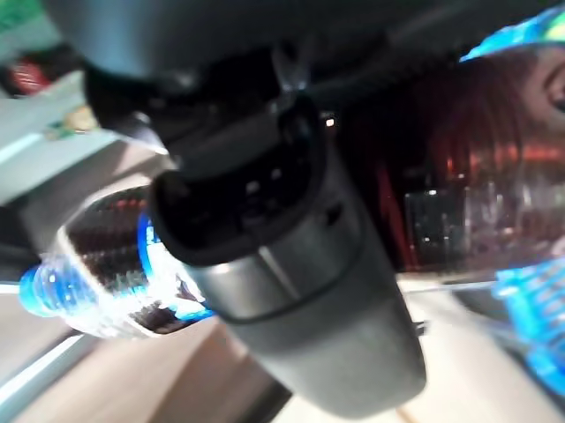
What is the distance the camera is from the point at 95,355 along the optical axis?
0.659 m

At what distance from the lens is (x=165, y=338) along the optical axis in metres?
0.819

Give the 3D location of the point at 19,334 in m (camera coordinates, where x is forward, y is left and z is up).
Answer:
(0.564, 0.440, -0.250)

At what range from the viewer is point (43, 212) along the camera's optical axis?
710 mm

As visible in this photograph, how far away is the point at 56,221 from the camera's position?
0.718 meters

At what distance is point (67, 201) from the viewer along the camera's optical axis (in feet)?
2.386

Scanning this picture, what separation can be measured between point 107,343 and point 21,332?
0.174 meters

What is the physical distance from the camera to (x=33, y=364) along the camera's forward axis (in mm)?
566

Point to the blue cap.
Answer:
(40, 292)

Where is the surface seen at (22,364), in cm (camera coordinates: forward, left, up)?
(54.9, 42.3, -29.7)

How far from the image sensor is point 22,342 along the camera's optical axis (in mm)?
563

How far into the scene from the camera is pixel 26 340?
0.567 m
